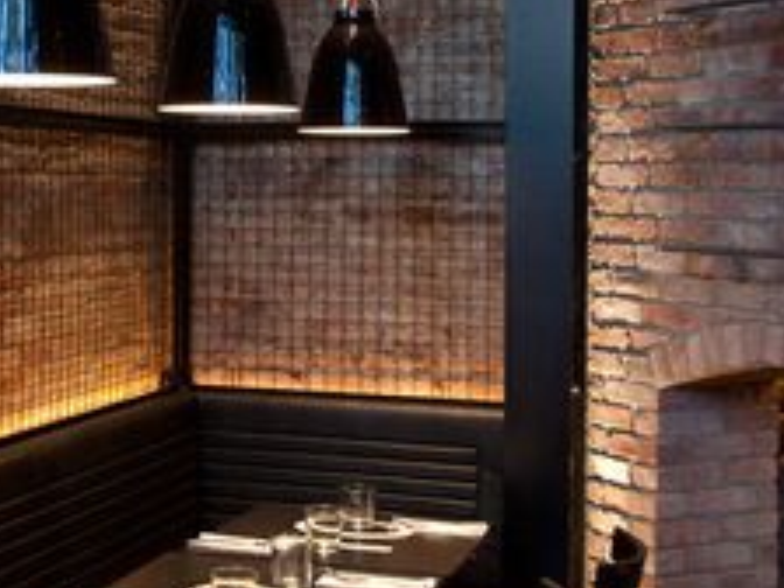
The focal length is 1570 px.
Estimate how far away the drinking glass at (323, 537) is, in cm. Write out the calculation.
Opposite edges: (319, 506), (319, 576)
Physical span ≈ 17.7 cm
Span in the image = 576 - 506 = 70 px
Distance = focal length × physical span / span in the image = 1570 × 17.7 / 70 = 397.0 cm
